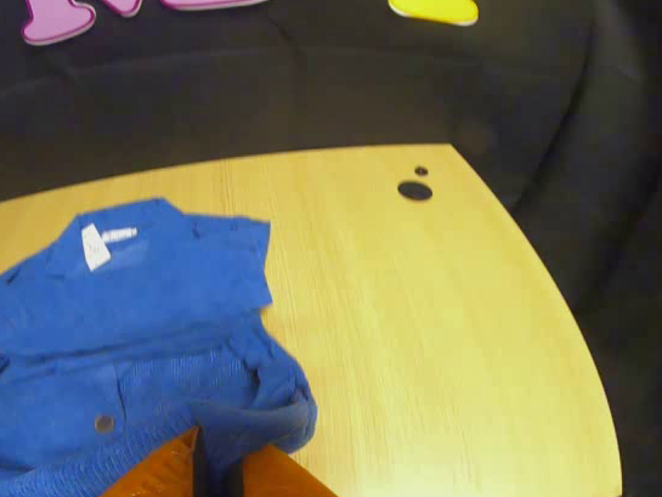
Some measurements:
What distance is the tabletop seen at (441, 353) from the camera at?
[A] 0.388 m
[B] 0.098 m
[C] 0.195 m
[A]
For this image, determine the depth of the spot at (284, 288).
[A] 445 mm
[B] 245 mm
[A]
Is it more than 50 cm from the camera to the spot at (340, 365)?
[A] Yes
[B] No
[B]
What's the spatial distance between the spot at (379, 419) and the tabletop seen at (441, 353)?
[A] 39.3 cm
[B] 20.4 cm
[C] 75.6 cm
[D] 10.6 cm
[D]
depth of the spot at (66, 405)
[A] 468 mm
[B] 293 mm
[B]
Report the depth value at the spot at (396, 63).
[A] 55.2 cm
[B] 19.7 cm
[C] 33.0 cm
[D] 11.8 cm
[A]
